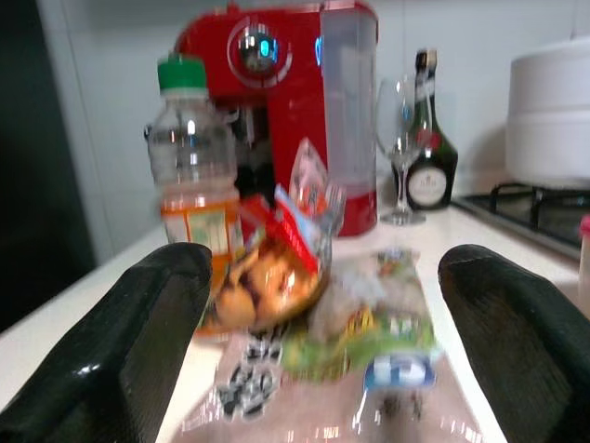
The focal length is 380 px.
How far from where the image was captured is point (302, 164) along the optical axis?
26.4cm

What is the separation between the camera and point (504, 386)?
2.89 inches

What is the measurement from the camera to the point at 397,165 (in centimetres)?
54.1

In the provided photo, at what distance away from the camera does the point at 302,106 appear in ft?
1.417

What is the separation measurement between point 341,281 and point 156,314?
17.5cm

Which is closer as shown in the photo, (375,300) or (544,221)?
(375,300)

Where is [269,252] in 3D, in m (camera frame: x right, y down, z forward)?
(-0.015, 0.018, 0.217)

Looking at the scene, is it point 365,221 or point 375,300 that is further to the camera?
point 365,221

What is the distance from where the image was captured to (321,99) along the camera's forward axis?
432 millimetres

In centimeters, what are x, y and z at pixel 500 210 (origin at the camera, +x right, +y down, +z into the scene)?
(26.8, -1.4, 49.0)

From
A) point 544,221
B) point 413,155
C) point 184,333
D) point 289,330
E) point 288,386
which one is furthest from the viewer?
point 413,155

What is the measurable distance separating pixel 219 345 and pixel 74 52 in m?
0.612

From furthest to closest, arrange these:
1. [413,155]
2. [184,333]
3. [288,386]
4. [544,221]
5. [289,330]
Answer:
1. [413,155]
2. [544,221]
3. [289,330]
4. [288,386]
5. [184,333]

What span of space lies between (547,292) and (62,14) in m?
0.769

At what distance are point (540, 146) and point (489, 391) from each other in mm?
470

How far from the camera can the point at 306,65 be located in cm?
42.0

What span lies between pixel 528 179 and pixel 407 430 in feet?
1.413

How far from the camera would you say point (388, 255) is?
26.1 centimetres

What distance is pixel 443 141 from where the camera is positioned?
55.3 cm

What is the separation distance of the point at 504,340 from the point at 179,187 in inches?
7.85

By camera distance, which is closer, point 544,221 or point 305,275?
point 305,275

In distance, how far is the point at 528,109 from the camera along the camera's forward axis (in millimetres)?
464

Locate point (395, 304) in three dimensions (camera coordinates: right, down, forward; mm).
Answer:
(57, 48, 215)
